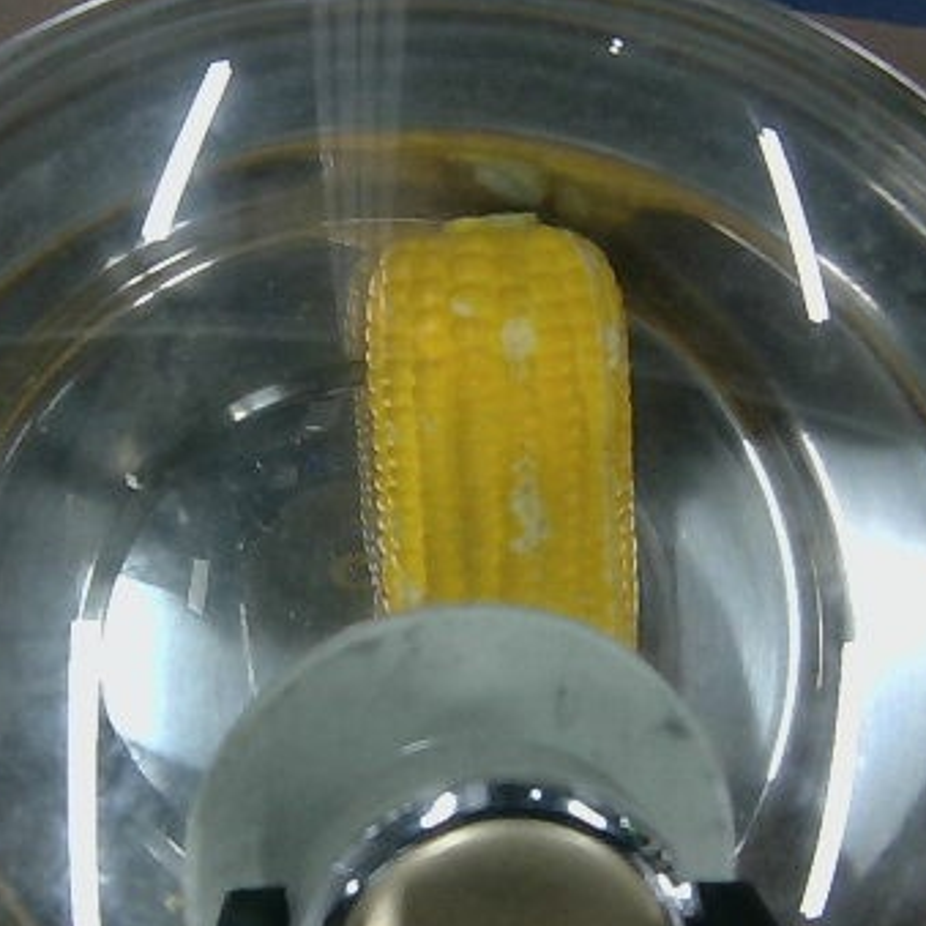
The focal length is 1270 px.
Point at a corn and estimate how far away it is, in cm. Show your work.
Position in the image: (498, 495)
Endpoints: (367, 430), (629, 430)
Apparent size = 629 - 367 = 262 px
True size ≈ 5.0 cm
Distance = focal length × true size / apparent size = 1270 × 5.0 / 262 = 24.2 cm
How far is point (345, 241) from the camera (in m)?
0.223
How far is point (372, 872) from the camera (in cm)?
13.6
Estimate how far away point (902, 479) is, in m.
0.223
